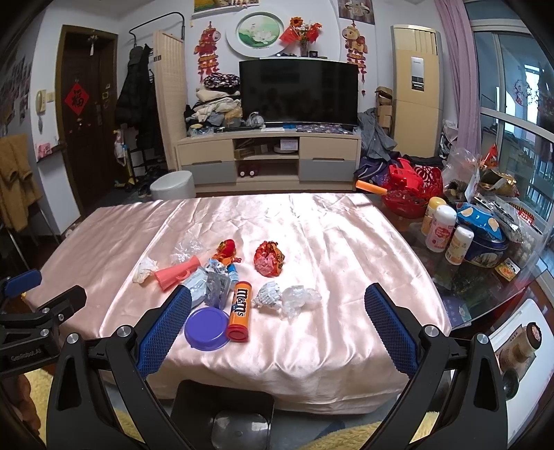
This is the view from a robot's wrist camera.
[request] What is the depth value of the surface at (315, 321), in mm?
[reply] 291 millimeters
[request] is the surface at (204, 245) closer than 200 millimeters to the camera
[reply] No
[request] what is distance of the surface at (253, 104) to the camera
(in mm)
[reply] 1654 millimeters
